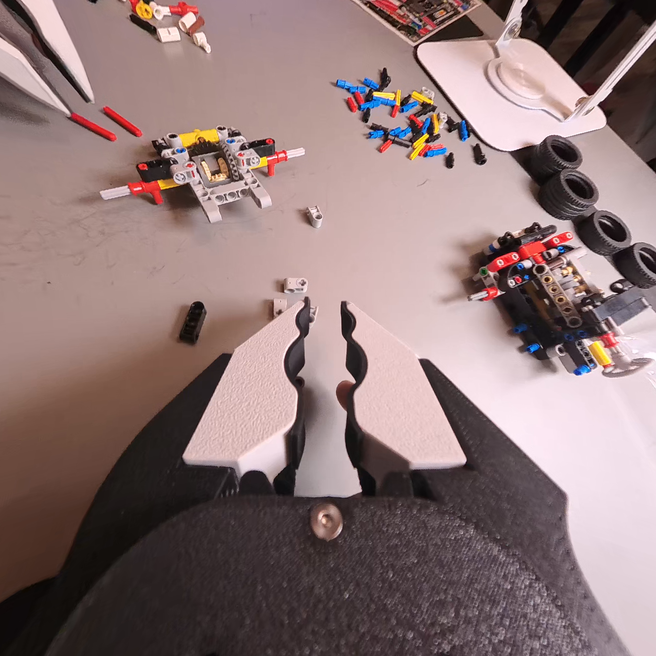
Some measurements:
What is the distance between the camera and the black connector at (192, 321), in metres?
It's roughly 0.159 m from the lens.

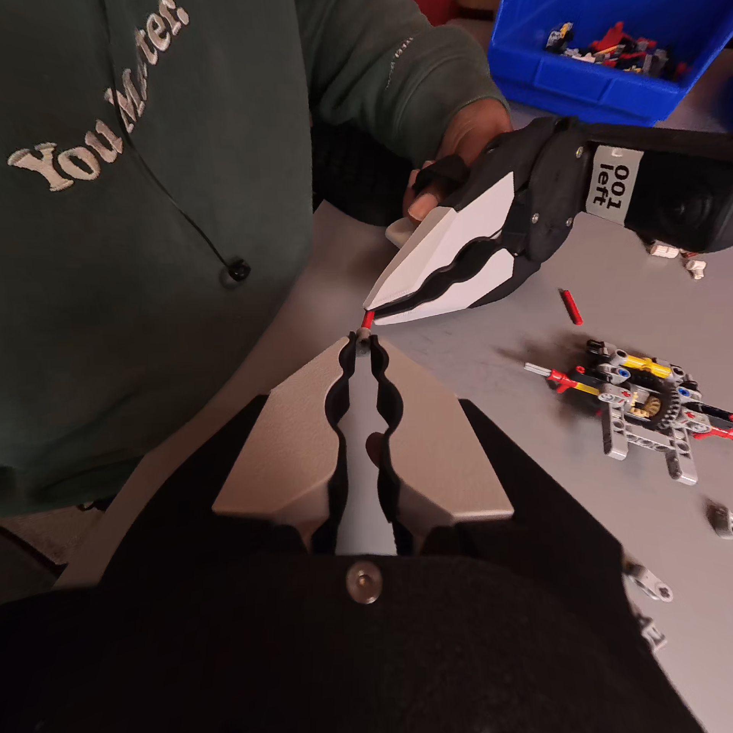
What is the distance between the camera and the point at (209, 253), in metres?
It's roughly 0.189 m from the lens.

